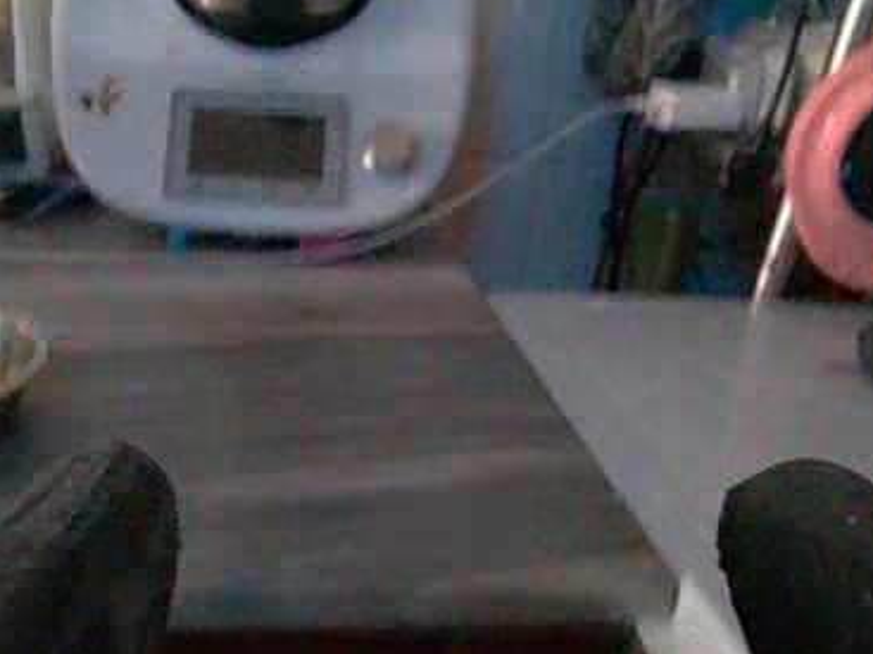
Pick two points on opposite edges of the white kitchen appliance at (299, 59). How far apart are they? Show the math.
True span ≈ 28.6 cm
Opposite edges: (53, 59), (472, 59)
Span in the image = 472 - 53 = 419 px
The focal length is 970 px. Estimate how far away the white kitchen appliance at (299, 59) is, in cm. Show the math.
Depth = focal length * true span / span in the image = 970 * 28.6 / 419 = 66.2 cm
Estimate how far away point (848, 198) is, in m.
0.572
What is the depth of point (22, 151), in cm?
78.5
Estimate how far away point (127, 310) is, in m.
0.533
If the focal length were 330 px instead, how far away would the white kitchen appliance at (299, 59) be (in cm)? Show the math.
Depth = focal length * true span / span in the image = 330 * 28.6 / 419 = 22.5 cm
